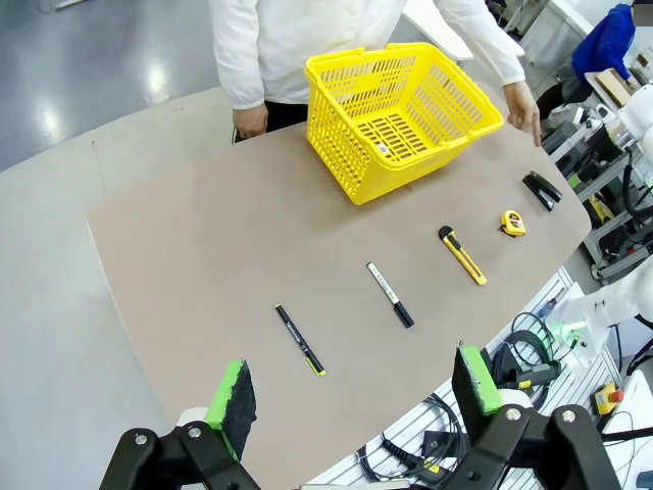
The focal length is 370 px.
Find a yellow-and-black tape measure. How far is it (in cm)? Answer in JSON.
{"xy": [512, 224], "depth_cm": 79.0}
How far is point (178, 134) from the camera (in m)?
1.75
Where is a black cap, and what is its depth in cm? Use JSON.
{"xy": [404, 314], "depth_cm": 64.0}
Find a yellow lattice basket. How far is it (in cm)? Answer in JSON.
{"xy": [403, 113], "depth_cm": 84.7}
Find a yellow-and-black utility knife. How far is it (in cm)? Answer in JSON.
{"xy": [461, 254], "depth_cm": 72.3}
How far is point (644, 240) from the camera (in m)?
1.86
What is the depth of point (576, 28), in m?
2.25
